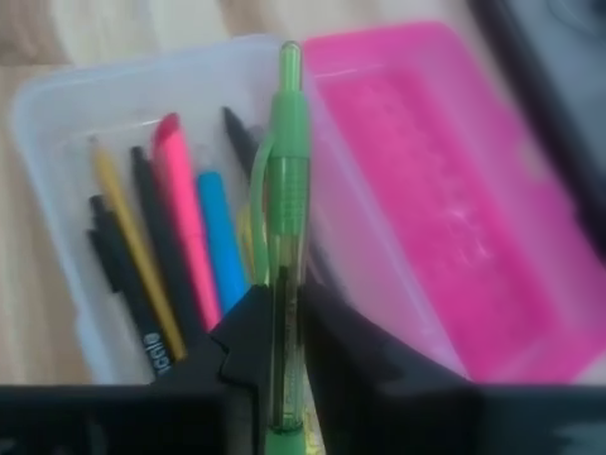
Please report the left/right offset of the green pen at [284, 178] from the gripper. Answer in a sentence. In the left-right direction, the green pen at [284, 178] is displaced from the claw by 0.1 centimetres to the left.
